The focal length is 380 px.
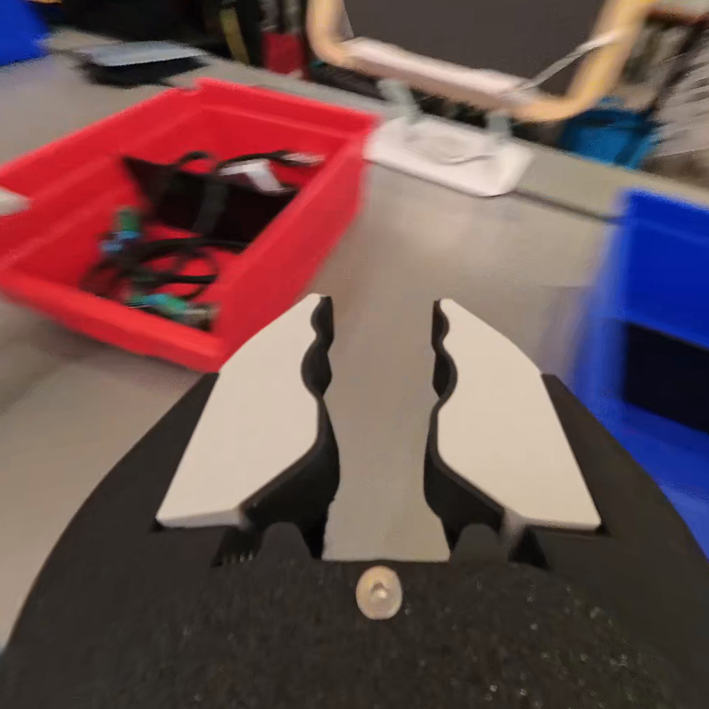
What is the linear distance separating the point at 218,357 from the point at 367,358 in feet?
0.379

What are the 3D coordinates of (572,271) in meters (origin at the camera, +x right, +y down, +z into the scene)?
(0.238, -0.091, 0.383)

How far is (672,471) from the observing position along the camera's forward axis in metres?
0.251

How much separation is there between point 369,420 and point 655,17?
2.300 metres

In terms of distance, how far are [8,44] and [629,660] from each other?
117.0 cm

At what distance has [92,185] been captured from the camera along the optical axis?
1.130ft

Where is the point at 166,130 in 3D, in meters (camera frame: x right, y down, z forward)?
(-0.190, -0.232, 0.390)

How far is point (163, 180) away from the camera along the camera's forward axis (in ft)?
1.146

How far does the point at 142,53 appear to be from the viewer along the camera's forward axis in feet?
2.139

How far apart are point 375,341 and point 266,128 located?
0.285 meters

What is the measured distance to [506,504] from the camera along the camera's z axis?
63 mm

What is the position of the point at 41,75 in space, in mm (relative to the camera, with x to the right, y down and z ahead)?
(-575, -522, 718)

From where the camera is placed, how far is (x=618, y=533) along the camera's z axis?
0.059 m

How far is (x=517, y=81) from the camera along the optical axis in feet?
1.138

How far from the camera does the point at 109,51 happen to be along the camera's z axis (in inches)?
25.31

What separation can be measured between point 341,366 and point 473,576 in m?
0.259

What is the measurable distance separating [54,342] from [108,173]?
0.159 metres

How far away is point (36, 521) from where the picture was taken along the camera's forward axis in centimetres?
24.4
